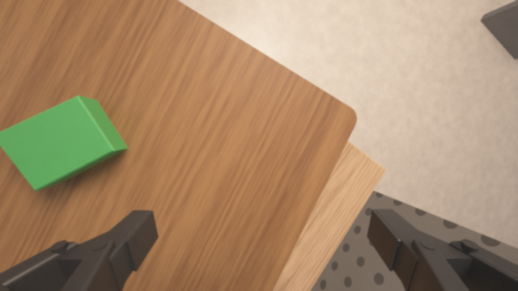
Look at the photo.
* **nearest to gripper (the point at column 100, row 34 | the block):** block
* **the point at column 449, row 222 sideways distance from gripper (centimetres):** right 32.3
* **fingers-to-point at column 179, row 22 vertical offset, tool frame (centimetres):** up 12.1
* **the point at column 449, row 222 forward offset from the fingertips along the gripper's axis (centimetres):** 20.5
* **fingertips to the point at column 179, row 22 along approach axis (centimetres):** 14.5
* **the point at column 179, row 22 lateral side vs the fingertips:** left
